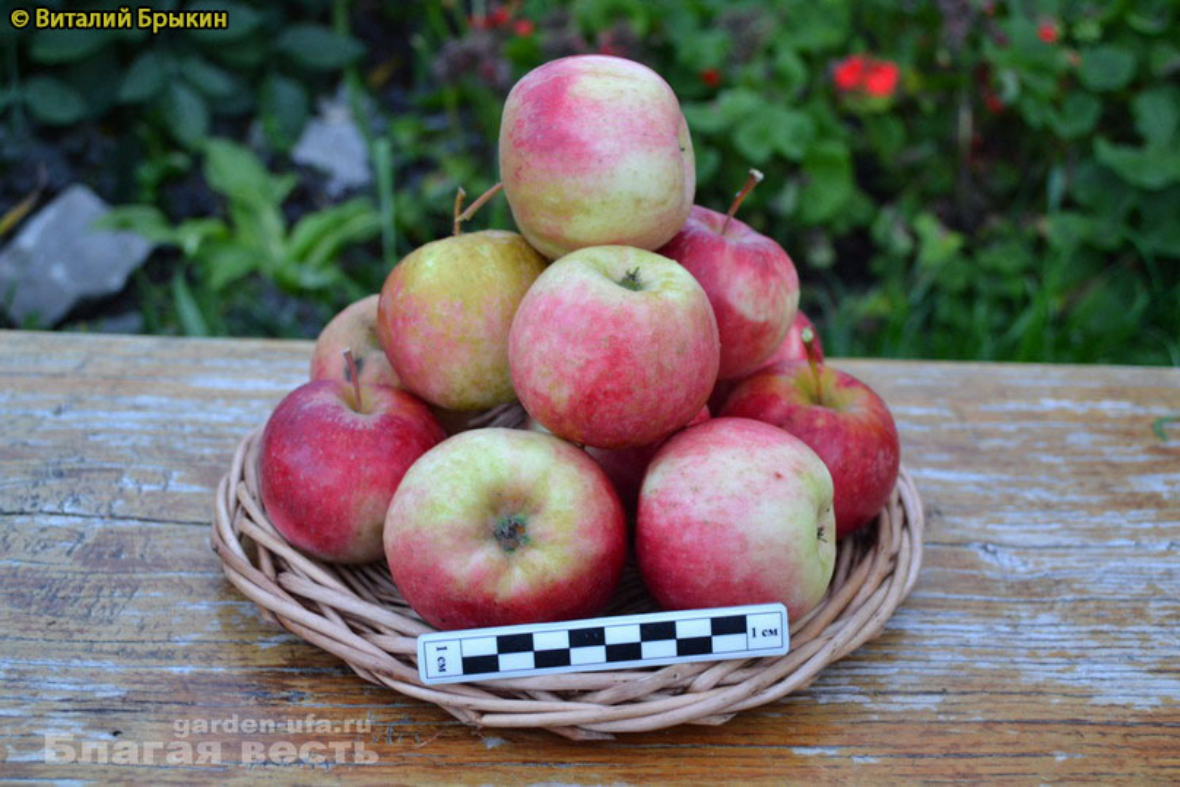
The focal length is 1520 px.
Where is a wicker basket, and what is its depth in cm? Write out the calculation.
Location: (557, 698)
Edge pixels: (230, 576), (878, 634)
Size in the image = √((878 - 230)² + (634 - 576)²) = 651 px
Actual size ≈ 18.7 cm
Depth = focal length × actual size / size in the image = 1520 × 18.7 / 651 = 43.7 cm
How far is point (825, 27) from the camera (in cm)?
84.1
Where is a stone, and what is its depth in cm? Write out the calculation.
Location: (335, 149)
Edge pixels: (320, 108), (351, 190)
Size in the image = √((351 - 320)² + (190 - 108)²) = 88 px
Actual size ≈ 5.5 cm
Depth = focal length × actual size / size in the image = 1520 × 5.5 / 88 = 95.0 cm
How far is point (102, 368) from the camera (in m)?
0.619
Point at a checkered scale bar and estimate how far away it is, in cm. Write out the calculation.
Location: (605, 643)
Edge pixels: (418, 660), (786, 628)
Size in the image = √((786 - 418)² + (660 - 628)²) = 369 px
Actual size ≈ 10.2 cm
Depth = focal length × actual size / size in the image = 1520 × 10.2 / 369 = 42.0 cm
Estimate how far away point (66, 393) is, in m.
0.596
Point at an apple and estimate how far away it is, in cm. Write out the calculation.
Location: (504, 532)
Edge pixels: (384, 535), (624, 529)
Size in the image = √((624 - 384)² + (535 - 529)²) = 240 px
Actual size ≈ 6.8 cm
Depth = focal length × actual size / size in the image = 1520 × 6.8 / 240 = 43.1 cm
